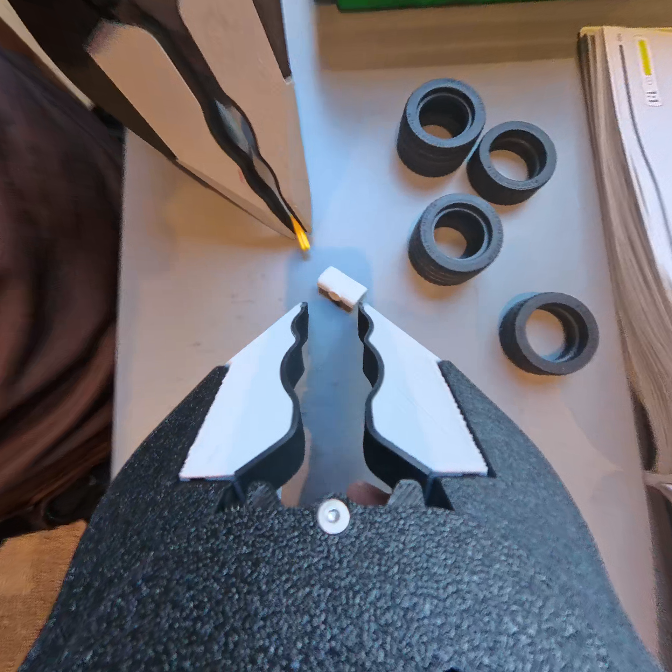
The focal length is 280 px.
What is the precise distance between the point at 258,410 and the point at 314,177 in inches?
5.83

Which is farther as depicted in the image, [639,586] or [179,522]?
[639,586]

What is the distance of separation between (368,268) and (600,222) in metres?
0.137

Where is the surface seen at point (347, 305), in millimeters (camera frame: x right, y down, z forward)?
(6, -17, 155)

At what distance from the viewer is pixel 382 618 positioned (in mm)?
40

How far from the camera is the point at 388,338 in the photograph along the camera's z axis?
0.108 metres

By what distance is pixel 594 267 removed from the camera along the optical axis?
159 mm

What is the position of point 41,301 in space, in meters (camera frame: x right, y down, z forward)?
(-0.153, -0.018, 0.146)

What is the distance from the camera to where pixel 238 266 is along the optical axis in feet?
0.533

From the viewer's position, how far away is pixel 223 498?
0.191 feet

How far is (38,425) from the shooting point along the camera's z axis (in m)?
0.163

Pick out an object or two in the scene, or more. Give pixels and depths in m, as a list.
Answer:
- white brick (342,288): 0.153 m

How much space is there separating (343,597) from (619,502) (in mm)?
181

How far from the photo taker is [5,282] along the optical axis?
5.14 inches

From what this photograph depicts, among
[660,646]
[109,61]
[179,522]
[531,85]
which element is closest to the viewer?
[179,522]

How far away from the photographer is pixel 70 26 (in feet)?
0.326

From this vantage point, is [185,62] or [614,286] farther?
[614,286]

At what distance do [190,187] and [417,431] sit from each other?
7.27 inches
